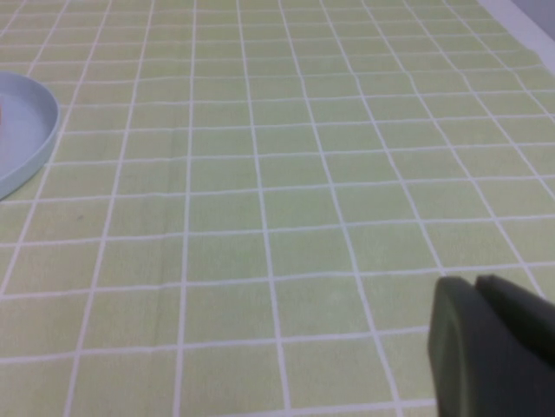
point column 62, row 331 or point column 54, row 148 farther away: point column 54, row 148
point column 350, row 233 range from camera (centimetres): 31.6
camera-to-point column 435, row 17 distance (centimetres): 56.6
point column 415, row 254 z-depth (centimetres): 30.4
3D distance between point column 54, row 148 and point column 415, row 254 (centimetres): 25.6
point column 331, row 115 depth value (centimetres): 41.3
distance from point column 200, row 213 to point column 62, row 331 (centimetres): 10.6
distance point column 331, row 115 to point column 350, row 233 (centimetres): 13.2
